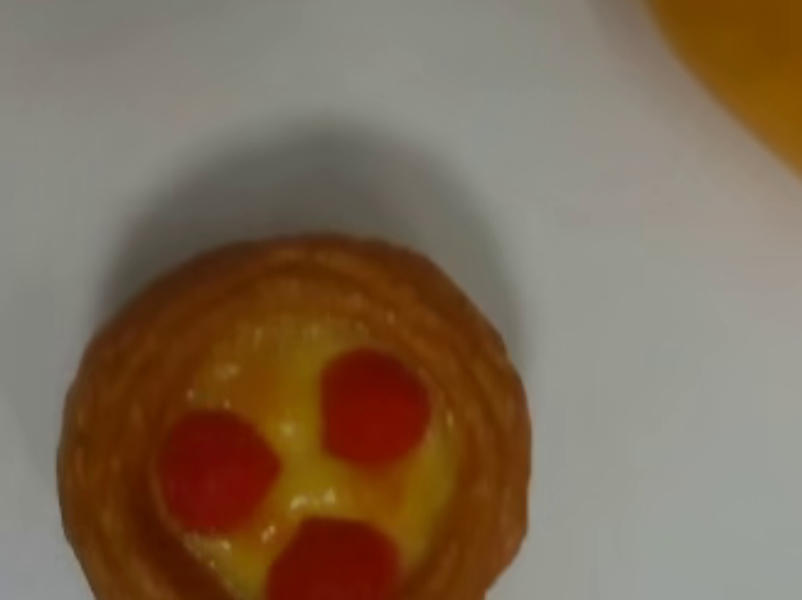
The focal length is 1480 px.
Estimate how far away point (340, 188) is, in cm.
23.3
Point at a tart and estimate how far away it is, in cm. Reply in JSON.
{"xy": [291, 465], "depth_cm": 21.7}
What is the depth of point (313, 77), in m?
0.228
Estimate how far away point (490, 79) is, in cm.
23.5
